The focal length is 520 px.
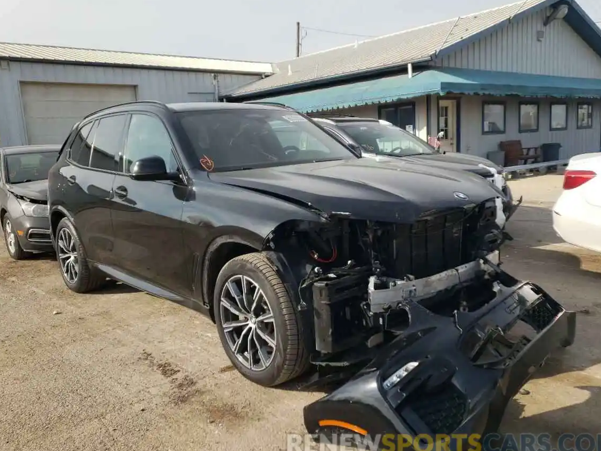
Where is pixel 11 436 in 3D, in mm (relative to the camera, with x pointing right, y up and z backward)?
(-1575, -1151, -2828)

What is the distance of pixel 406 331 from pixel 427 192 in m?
0.88

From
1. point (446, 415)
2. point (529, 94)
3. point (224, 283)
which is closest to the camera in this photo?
point (446, 415)

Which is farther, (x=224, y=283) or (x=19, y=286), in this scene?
(x=19, y=286)

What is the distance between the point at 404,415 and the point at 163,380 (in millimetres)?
1820

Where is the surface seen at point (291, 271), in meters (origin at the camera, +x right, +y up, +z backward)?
(-0.05, -0.26, -2.94)

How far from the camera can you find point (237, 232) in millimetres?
3164

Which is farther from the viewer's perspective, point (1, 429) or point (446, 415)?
point (1, 429)

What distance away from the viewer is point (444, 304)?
298 cm

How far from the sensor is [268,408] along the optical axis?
9.87ft

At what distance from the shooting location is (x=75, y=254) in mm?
5194

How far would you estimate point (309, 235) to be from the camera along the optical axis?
2.98 meters

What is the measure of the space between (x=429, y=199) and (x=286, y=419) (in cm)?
148

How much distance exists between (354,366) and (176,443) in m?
1.03

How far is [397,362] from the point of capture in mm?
2429

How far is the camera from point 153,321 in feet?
14.7

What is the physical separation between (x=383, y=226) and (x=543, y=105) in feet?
60.8

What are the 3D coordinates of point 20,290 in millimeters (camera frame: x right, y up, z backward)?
(-3035, -709, -5601)

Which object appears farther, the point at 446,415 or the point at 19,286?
the point at 19,286

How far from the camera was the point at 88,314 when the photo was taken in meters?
4.72

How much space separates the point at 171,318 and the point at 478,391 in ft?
9.69

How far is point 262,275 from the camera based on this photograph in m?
3.00

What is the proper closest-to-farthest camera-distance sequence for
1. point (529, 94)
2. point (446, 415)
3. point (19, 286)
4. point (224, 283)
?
1. point (446, 415)
2. point (224, 283)
3. point (19, 286)
4. point (529, 94)
